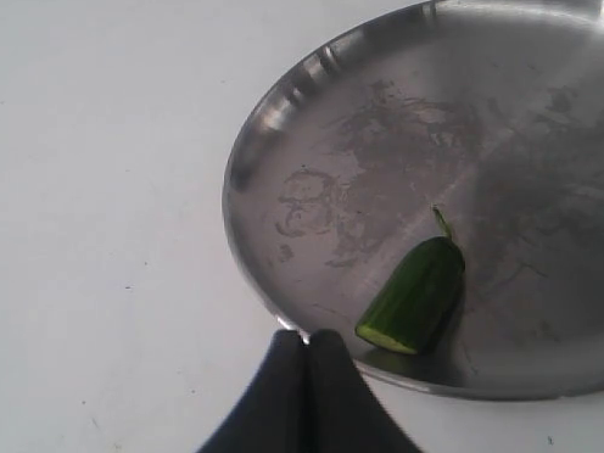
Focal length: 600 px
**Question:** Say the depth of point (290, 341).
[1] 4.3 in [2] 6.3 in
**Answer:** 1

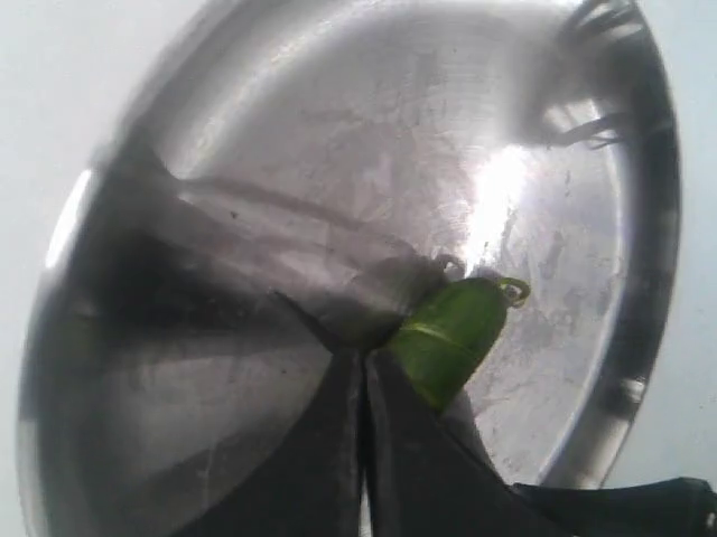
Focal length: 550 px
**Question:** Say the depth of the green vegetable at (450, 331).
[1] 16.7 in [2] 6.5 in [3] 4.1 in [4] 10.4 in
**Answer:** 2

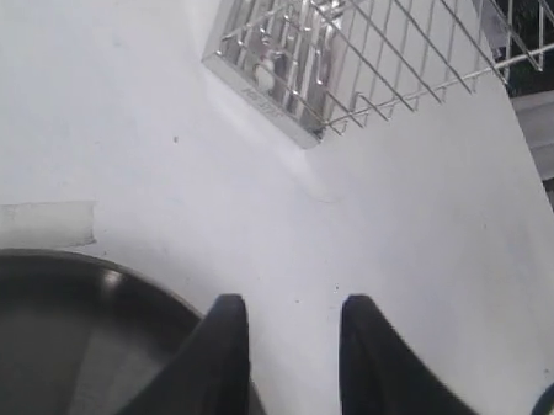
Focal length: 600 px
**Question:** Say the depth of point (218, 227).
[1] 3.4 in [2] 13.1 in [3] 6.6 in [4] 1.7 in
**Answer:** 2

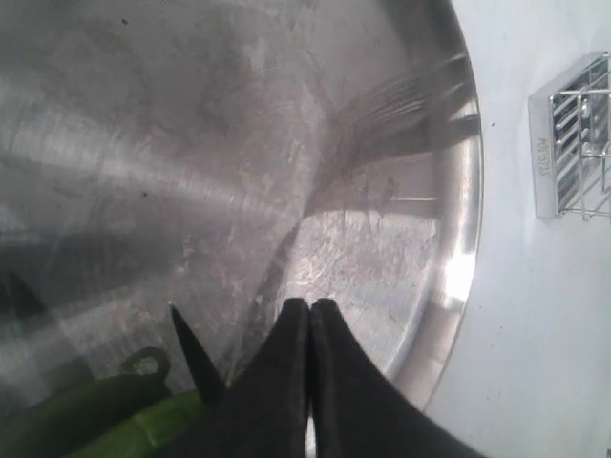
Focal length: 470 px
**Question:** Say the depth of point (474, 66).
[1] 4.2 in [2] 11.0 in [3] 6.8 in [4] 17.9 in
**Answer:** 2

